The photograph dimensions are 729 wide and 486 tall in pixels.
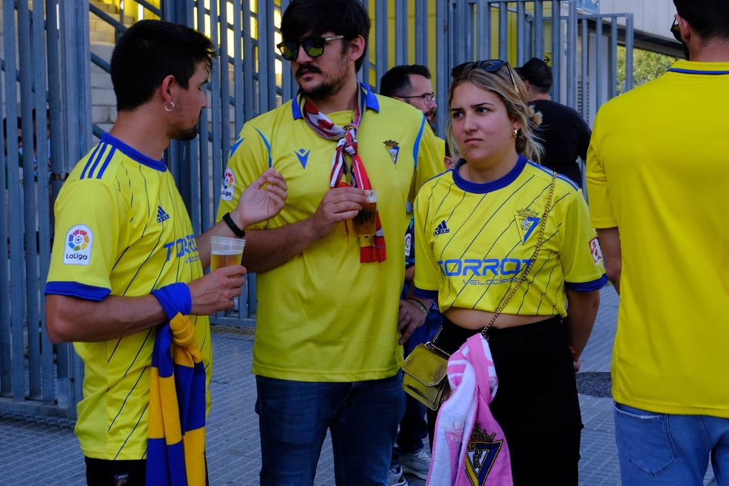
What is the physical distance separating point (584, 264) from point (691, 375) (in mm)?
678

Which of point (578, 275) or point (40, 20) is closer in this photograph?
point (578, 275)

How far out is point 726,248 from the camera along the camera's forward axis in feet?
7.72

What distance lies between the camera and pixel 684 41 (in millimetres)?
2510

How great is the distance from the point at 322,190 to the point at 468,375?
2.51 ft

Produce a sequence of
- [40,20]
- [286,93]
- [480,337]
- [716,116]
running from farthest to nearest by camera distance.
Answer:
[286,93]
[40,20]
[480,337]
[716,116]

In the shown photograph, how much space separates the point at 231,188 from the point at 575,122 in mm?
4439

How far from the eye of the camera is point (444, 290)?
307cm

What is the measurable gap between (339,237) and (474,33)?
626cm

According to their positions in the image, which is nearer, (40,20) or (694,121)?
(694,121)

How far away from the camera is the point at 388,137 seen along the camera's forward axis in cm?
330

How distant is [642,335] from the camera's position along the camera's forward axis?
2499 millimetres

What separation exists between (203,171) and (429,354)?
4864 millimetres

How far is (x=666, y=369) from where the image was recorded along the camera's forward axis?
245cm

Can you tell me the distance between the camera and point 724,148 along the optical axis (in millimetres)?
2305

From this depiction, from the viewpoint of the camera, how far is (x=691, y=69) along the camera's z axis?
2.43 m

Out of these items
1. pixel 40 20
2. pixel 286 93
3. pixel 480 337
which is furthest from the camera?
pixel 286 93

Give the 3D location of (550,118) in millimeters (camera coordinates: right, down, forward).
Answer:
(1335, -891, 7134)

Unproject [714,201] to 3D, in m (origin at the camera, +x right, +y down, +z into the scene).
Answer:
(0.82, -0.10, 2.34)

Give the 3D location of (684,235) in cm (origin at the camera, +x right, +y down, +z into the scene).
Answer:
(76, -2, 239)

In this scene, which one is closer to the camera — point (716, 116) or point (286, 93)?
point (716, 116)

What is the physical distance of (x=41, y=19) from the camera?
17.3 feet

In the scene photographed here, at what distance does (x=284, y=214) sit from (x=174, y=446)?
91cm
